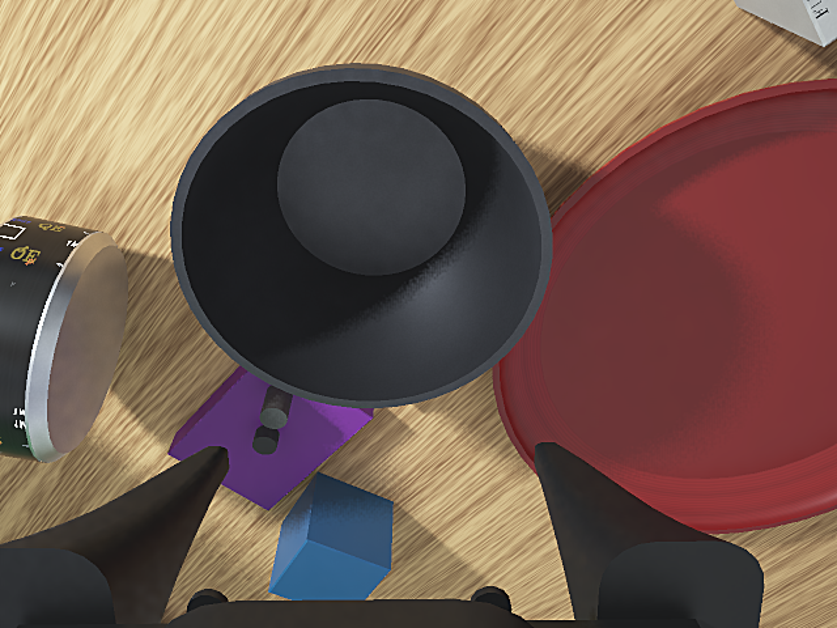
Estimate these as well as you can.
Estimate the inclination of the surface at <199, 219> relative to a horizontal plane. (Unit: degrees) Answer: 77
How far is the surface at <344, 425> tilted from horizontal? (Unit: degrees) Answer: 0
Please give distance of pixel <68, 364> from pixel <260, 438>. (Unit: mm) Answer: 96
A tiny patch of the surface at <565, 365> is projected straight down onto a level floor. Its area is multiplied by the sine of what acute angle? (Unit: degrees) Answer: 90
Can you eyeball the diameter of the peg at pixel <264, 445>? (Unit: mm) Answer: 11
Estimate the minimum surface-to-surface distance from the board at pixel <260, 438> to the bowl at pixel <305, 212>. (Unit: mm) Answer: 33
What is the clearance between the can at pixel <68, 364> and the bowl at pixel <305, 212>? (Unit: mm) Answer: 35
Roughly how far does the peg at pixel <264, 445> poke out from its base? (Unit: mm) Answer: 8
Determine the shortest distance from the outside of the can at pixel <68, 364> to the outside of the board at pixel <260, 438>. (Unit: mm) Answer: 42
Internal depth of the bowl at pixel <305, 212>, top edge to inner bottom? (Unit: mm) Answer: 54
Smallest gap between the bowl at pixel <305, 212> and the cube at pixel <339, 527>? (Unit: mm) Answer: 96
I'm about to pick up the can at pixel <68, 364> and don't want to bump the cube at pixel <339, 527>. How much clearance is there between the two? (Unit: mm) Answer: 104
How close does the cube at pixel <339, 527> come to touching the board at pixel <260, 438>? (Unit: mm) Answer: 9
